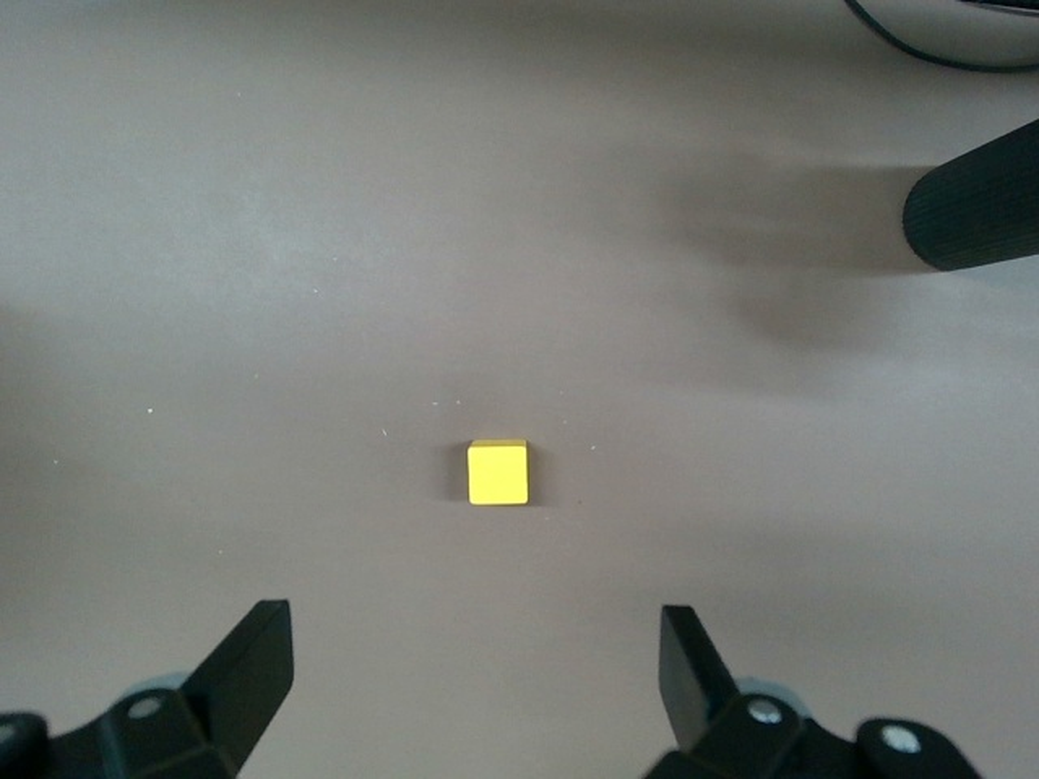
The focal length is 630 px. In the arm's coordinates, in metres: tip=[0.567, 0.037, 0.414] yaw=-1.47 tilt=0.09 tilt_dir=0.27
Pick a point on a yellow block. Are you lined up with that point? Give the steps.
Yellow block: pixel (495, 463)
Spot straight below the gripper: (514, 450)
Offset right in the image ≈ -0.016 m
Offset up in the image ≈ -0.011 m
Image right, in the arm's axes = (cos(yaw), sin(yaw)) = (cos(-1.47), sin(-1.47)) = (0.101, -0.995)
Image up, in the arm's axes = (-sin(yaw), cos(yaw)) = (0.995, 0.101)
Move = offset right · image right + offset up · image up = -0.016 · (0.101, -0.995) + (-0.011) · (0.995, 0.101) = (-0.013, 0.015) m
Goal = tip + move = (0.567, 0.037) + (-0.013, 0.015) = (0.554, 0.052) m
Distance to move = √((-0.013)² + 0.015²) = 0.01985 m
Lined up (within 0.02 m)? 0.01985 < 0.02, so yes
